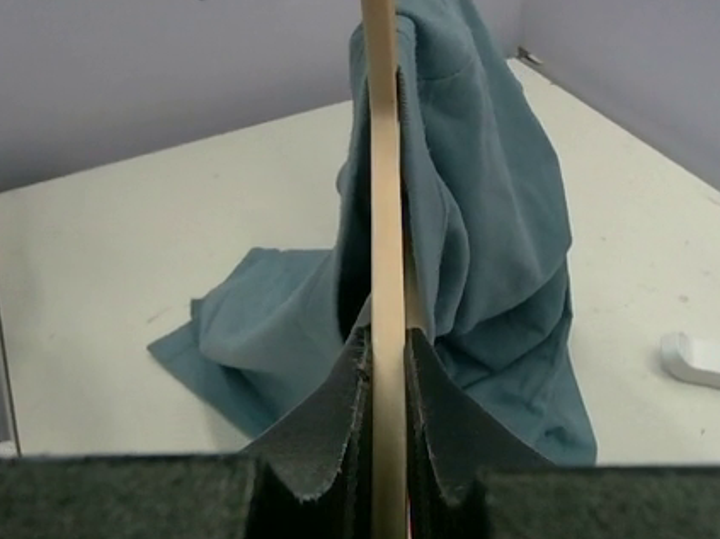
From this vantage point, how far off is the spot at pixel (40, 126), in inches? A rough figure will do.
30 inches
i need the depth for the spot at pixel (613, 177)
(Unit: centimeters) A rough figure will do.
72 centimeters
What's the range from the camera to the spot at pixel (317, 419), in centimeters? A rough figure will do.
9 centimeters
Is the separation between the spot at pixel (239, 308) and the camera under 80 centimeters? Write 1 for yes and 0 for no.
1
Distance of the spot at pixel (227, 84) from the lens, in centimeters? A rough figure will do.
83 centimeters
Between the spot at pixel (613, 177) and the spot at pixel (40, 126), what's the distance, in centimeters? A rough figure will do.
64 centimeters
